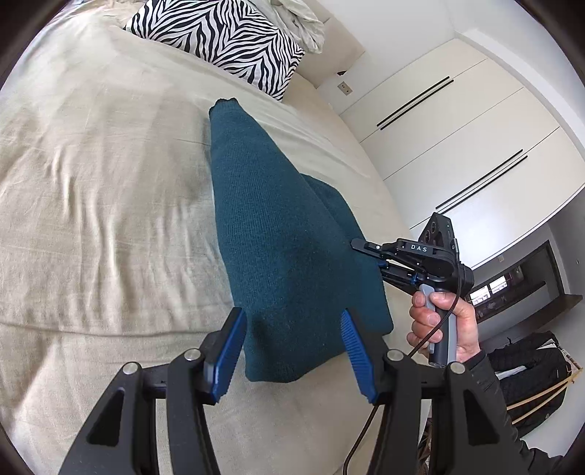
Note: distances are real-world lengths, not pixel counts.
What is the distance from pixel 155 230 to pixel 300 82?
1391mm

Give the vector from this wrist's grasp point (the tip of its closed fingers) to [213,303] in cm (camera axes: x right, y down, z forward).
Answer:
(-6.5, 0.8, 4.2)

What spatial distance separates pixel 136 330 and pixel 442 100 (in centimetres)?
233.6

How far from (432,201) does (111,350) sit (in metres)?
1.887

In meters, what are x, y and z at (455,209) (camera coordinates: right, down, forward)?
(1.225, -0.316, 1.346)

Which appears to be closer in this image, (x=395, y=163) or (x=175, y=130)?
(x=175, y=130)

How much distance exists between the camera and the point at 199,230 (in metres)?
0.196

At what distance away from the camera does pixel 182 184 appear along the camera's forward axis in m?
0.202

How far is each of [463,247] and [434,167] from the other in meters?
0.667

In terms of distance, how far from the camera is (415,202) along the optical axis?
157.4 cm

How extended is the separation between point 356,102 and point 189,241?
8.202 feet

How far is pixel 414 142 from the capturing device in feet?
5.096

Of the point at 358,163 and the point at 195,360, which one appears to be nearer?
the point at 195,360

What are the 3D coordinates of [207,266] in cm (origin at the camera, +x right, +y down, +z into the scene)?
(-7.5, 1.3, 18.6)

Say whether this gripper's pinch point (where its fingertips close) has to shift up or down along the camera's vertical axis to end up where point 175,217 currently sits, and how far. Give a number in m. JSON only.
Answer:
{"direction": "up", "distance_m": 0.066}

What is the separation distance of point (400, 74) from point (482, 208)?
61.56 inches

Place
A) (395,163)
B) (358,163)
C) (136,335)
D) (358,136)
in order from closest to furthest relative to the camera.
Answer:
(136,335) < (358,163) < (395,163) < (358,136)

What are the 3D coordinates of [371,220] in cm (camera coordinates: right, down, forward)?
(21.4, -8.4, 57.8)

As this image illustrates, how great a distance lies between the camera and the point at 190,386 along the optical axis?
5.6 centimetres

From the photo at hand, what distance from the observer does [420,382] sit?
0.057 metres

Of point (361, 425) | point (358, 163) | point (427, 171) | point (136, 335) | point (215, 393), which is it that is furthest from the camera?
point (427, 171)

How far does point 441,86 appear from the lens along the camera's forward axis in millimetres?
1281

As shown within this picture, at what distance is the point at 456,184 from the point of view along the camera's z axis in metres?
1.326

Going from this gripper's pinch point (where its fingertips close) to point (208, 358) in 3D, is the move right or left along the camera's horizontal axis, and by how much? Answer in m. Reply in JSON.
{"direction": "left", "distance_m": 0.031}

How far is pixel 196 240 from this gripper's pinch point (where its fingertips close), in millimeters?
114

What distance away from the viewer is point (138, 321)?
0.397 ft
